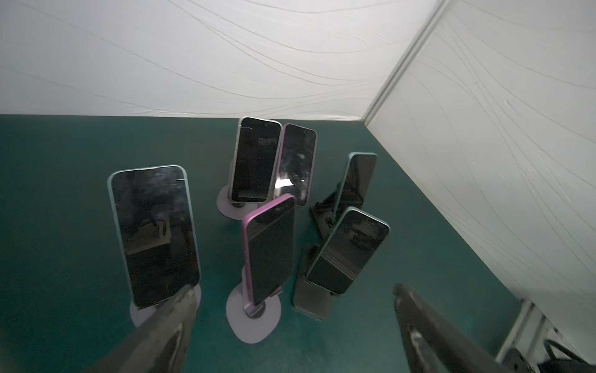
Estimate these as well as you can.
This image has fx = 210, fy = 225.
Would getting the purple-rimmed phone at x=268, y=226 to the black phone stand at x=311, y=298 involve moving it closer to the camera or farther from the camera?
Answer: farther
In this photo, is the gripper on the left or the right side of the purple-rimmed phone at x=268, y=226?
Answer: right
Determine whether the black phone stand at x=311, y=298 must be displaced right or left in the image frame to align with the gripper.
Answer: left
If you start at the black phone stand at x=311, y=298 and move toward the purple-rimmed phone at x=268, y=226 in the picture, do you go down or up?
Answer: up
